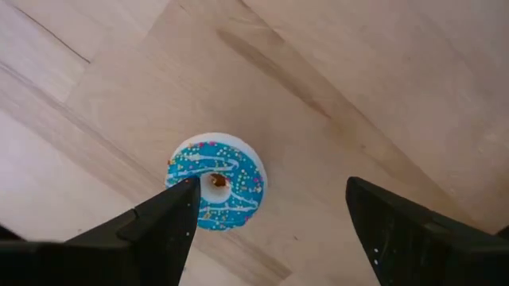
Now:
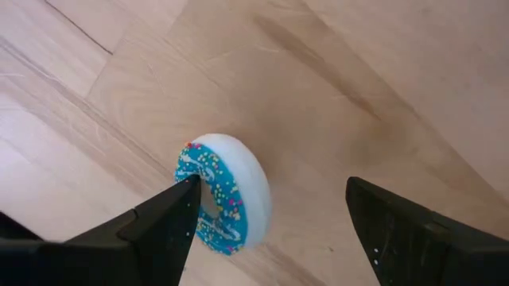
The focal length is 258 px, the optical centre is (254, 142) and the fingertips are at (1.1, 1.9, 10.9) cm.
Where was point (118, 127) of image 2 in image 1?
[98, 130]
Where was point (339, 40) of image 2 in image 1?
[293, 51]
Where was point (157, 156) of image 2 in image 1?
[140, 159]
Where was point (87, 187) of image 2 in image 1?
[73, 190]
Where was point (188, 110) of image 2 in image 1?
[166, 115]
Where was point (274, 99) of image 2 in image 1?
[241, 103]
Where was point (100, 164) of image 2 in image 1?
[84, 167]
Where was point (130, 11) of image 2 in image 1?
[106, 24]
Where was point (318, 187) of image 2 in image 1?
[285, 182]
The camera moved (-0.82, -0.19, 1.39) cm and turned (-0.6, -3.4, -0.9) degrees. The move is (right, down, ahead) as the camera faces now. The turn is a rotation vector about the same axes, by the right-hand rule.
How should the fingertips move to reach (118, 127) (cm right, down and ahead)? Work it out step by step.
Same point in image 1: (98, 130)
Lens distortion: small
Without the rotation = (98, 130) rotated by (0.6, 3.4, 0.9) degrees = (118, 125)
Disparity in y = 125 - 127 = -2 px, too small to triangulate
Depth by eye ≈ 12.3 cm
Right of the camera = (x - centre x) × depth / focal length = (118 - 254) × 12.3 / 258 = -6.5 cm
Down from the camera = (y - centre y) × depth / focal length = (127 - 142) × 12.3 / 258 = -0.7 cm
From the fingertips = (right, down, depth) - fingertips = (-6.5, -0.7, 12.3) - (1.1, 1.9, 10.9) = (-7.6, -2.6, 1.4) cm
Between the fingers? no
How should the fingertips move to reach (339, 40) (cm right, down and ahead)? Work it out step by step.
Same point in image 1: (293, 51)
Lens distortion: small
Without the rotation = (293, 51) rotated by (0.6, 3.4, 0.9) degrees = (310, 48)
Disparity in x = 310 - 339 = -29 px
Pixels from centre = 310 - 254 = 56 px
Depth = (focal length × move right - pixels from centre × move ahead) / disparity = (258 × (-0.82) - 56 × 1.39) / (-29) = (-211.56 - 77.84) / (-29) = -289.4 / (-29) = 10.0 cm
Right of the camera = (x - centre x) × depth / focal length = (339 - 254) × 10.0 / 258 = 3.3 cm
Down from the camera = (y - centre y) × depth / focal length = (40 - 142) × 10.0 / 258 = -4.0 cm
From the fingertips = (right, down, depth) - fingertips = (3.3, -4.0, 10.0) - (1.1, 1.9, 10.9) = (2.2, -5.9, -0.9) cm
Between the fingers? no
